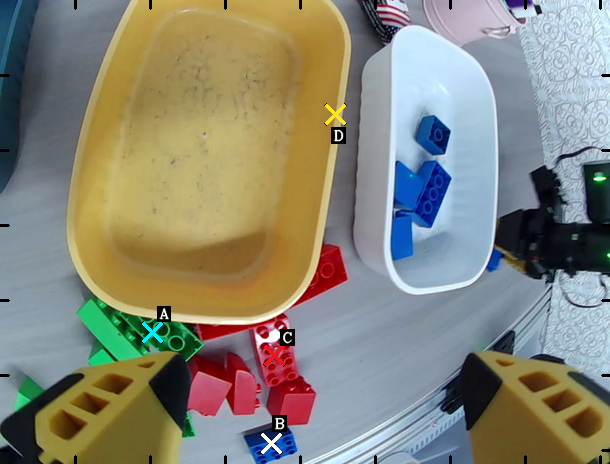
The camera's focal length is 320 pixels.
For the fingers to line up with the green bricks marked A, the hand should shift 12.3 cm to the left.
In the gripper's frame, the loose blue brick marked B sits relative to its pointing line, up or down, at 22.3 cm down.
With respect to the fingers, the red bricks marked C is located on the left.
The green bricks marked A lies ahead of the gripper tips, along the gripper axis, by 8.8 cm.
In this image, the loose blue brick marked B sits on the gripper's left.
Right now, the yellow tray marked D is 17.3 cm from the gripper tips.
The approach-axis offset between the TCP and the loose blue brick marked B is 7.0 cm.
